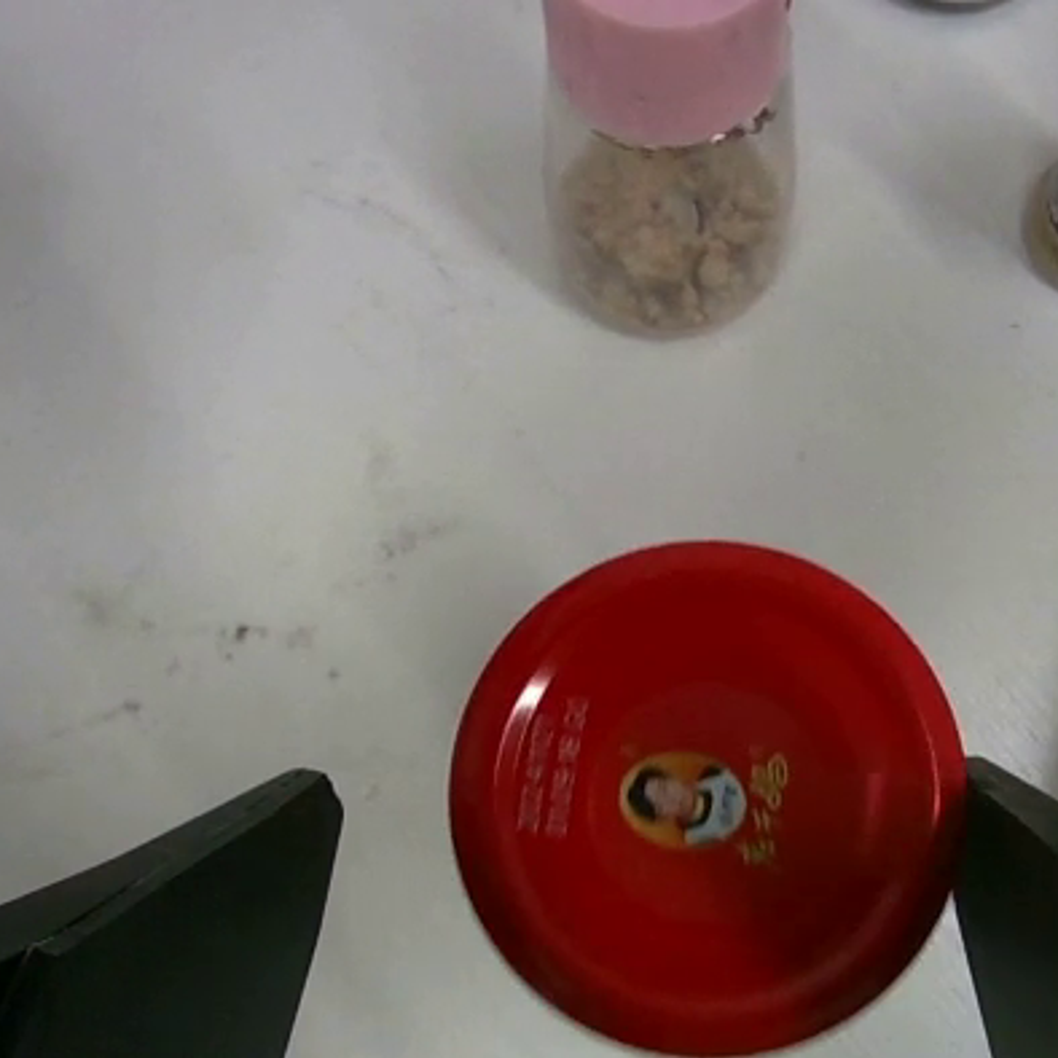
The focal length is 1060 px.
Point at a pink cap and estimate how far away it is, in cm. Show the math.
Position in the image: (661, 73)
Edge pixels: (554, 72), (785, 72)
Span in the image = 785 - 554 = 231 px
True span: about 4.4 cm
Distance = focal length * true span / span in the image = 1060 * 4.4 / 231 = 20.2 cm
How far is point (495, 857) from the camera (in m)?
0.132
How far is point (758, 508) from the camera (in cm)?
27.5
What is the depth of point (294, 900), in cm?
13.2
